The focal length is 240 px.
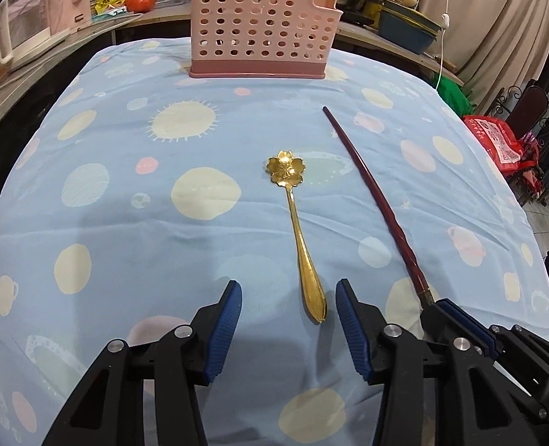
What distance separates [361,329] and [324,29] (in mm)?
319

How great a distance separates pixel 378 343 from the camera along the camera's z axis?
0.072 m

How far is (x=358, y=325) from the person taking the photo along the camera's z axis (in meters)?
0.083

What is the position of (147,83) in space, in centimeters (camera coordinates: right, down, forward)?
(-16.4, -17.5, 23.8)

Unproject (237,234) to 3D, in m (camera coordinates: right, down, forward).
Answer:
(-0.022, 0.007, 0.145)

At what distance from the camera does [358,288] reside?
0.444 feet

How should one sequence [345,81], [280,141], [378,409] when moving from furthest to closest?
1. [345,81]
2. [280,141]
3. [378,409]

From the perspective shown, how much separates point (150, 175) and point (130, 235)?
0.051m

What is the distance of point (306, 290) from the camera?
129 millimetres

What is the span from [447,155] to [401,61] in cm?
63.1

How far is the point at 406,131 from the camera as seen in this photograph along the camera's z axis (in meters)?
0.246

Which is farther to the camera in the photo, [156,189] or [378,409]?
[156,189]

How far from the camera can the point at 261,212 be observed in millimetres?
156

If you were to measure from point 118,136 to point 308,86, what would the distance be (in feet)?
0.733

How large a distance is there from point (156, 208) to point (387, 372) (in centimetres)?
15.4

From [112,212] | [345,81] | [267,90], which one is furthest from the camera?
[345,81]

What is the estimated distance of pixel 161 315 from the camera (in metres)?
0.112

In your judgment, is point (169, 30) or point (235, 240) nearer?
point (235, 240)

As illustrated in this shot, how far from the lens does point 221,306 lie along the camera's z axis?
96mm

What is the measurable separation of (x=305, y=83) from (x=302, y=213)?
20.4 cm

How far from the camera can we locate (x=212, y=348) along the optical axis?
0.074 metres

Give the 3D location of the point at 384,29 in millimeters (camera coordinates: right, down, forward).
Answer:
(348, -633, 537)

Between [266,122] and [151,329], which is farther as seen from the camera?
[266,122]
